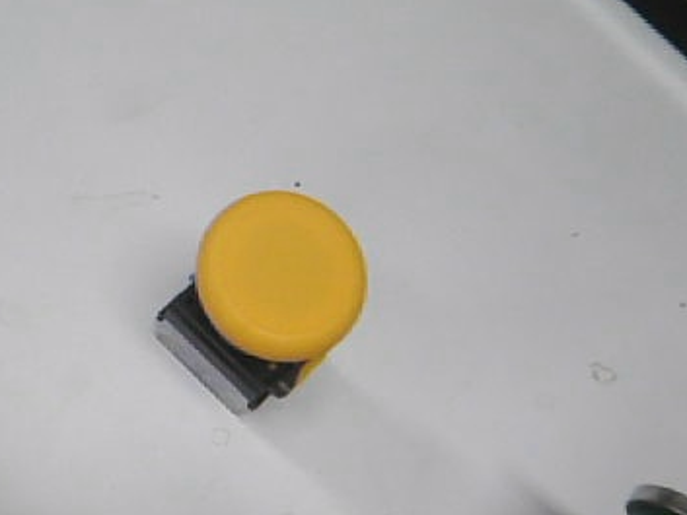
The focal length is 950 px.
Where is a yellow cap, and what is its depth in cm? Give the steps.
Position in the image: (279, 267)
Opposite edges: (281, 191), (281, 360)
Span in pixels = 360 − 191 = 169 px
Real span ≈ 3.8 cm
Depth = focal length × real span ÷ span in pixels = 950 × 3.8 ÷ 169 = 21.4 cm
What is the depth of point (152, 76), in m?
0.29
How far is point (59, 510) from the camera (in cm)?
25.7
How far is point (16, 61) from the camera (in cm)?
27.7
